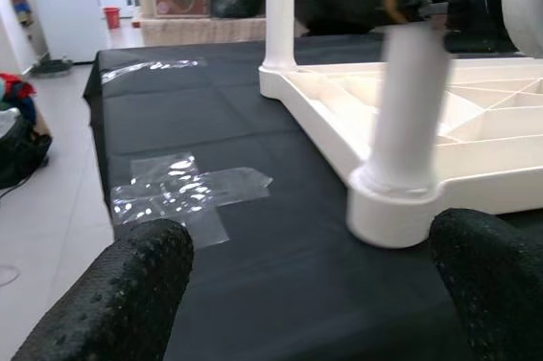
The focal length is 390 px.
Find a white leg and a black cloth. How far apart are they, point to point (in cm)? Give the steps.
White leg: pixel (392, 194), depth ≈ 24.4 cm
Black cloth: pixel (307, 326), depth ≈ 20.2 cm
Offset in the image plane ≈ 8.8 cm
Depth offset = 24.4 − 20.2 = 4.2 cm
Distance = √(offset in the image plane² + depth offset²) = √(8.8² + 4.2²) = 9.8 cm
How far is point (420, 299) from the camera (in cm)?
22.1
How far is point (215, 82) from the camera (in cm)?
59.5
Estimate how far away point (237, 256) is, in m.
0.250
